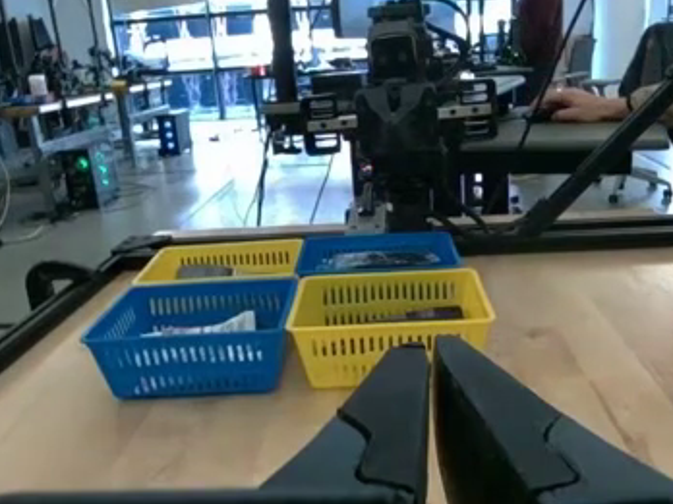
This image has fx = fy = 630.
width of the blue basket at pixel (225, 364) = 14.8cm
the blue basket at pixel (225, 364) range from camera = 47.1cm
